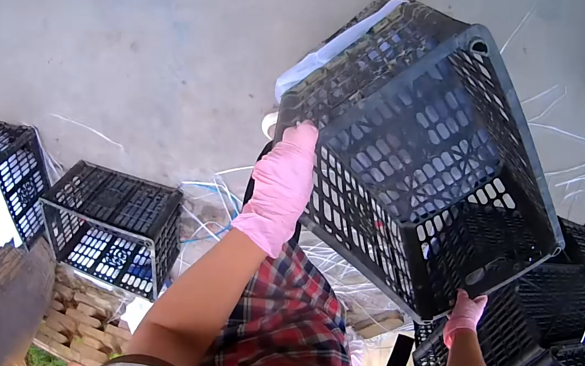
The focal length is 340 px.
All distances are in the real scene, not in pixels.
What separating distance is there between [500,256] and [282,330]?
1.523ft

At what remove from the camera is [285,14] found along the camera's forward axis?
0.846 metres

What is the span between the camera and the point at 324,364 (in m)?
0.418

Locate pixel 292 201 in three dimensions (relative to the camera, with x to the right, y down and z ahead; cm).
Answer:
(0.0, 2.1, 38.0)

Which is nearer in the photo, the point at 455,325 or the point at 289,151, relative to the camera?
the point at 289,151

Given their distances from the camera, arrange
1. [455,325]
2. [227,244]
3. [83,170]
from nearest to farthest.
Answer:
1. [227,244]
2. [455,325]
3. [83,170]

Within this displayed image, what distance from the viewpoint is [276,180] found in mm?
378

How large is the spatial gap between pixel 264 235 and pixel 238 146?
0.768 metres

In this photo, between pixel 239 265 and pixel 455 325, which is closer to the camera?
pixel 239 265

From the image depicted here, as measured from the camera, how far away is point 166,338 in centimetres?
28.6

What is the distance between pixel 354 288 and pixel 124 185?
108.0 cm

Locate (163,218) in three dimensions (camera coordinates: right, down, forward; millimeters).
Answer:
(-450, 128, 1112)

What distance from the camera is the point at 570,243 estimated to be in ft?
3.189

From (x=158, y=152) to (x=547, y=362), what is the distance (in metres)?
1.407

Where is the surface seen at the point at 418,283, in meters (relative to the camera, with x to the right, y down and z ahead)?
(0.283, 0.230, 0.698)

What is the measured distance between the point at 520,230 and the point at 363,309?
1.055 m

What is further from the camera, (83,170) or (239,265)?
(83,170)

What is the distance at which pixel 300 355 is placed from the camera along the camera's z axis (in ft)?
1.359

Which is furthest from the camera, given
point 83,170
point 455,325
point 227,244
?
point 83,170

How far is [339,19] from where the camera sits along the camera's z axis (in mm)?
833

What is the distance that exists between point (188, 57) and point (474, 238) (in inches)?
36.80

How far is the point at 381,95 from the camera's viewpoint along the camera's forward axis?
0.630 meters

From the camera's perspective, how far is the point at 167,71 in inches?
38.96
